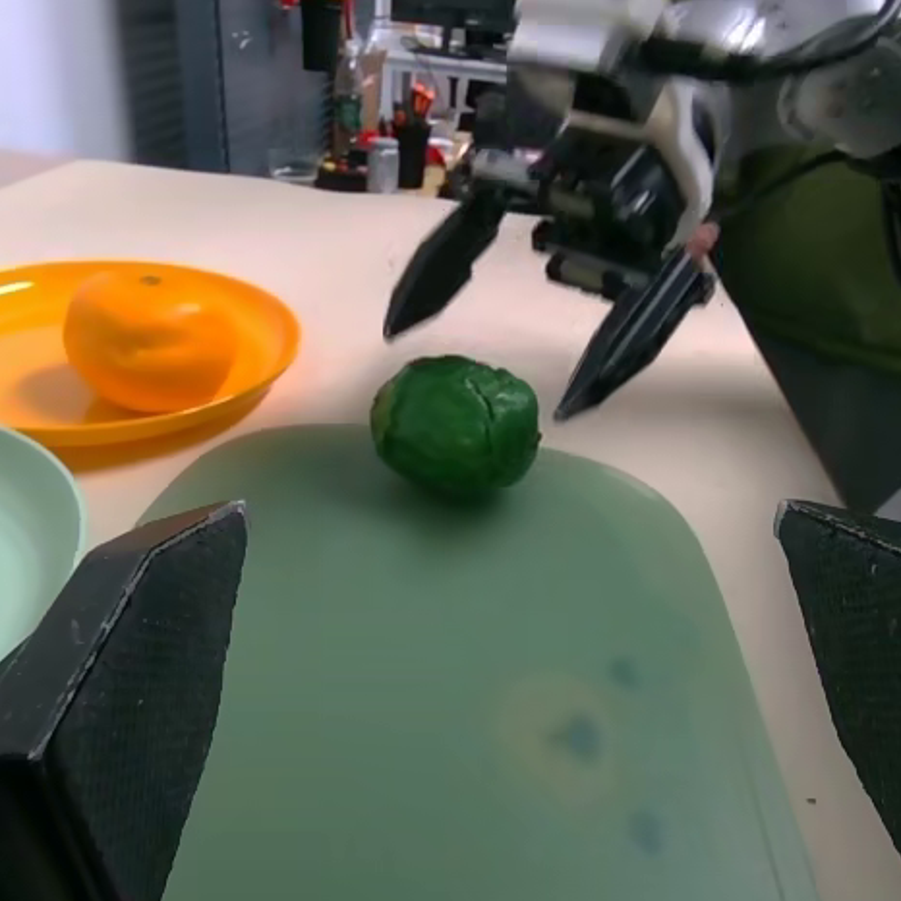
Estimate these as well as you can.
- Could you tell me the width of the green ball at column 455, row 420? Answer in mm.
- 62 mm.
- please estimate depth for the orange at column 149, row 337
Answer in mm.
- 305 mm.
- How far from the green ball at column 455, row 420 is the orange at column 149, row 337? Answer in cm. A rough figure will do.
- 13 cm.
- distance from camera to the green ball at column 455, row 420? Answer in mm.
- 270 mm.
